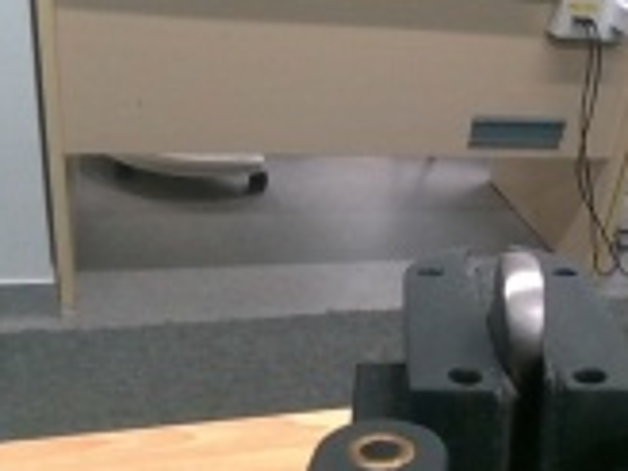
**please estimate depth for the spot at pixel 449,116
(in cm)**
Looks like 161.8 centimeters.

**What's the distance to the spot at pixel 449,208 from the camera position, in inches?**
Depth: 85.4 inches.

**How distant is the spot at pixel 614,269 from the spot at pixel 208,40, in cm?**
About 109.7 centimeters, straight-line.

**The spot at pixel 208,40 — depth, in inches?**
That's 57.1 inches.

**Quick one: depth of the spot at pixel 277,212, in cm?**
Estimated at 203.9 centimeters.

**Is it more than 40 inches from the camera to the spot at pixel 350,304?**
Yes.

